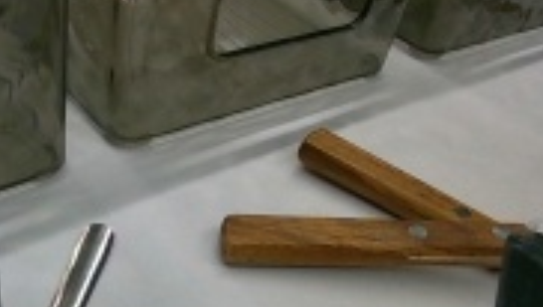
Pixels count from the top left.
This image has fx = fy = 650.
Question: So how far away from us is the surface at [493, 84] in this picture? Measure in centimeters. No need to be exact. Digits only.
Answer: 35

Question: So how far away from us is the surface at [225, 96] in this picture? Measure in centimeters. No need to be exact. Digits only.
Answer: 26

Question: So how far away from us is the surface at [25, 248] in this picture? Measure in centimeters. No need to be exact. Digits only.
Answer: 19

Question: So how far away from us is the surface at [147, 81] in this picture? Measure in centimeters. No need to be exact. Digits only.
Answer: 22

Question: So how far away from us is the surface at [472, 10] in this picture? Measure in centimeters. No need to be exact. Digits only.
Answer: 35

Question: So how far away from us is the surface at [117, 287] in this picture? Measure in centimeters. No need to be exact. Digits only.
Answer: 19

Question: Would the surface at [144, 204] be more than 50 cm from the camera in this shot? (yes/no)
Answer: no

